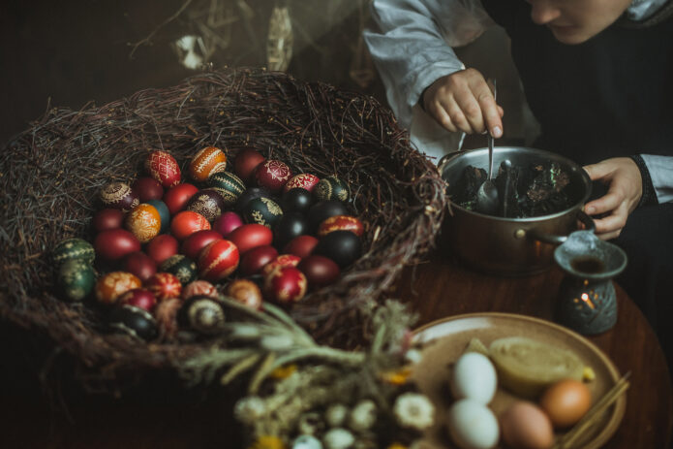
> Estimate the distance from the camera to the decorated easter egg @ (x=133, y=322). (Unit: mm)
740
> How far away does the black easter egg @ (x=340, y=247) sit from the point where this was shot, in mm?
828
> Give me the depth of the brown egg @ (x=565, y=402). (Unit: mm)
680
